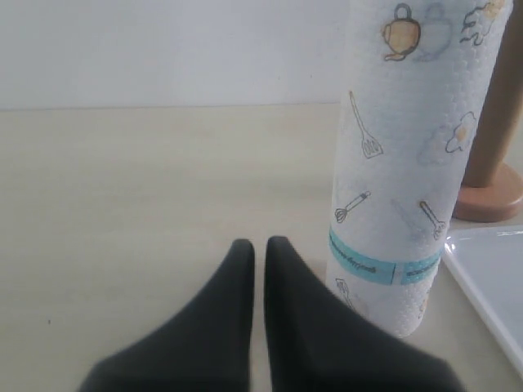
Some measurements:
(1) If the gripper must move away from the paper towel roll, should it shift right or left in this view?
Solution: left
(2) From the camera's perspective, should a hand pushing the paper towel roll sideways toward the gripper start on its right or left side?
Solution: right
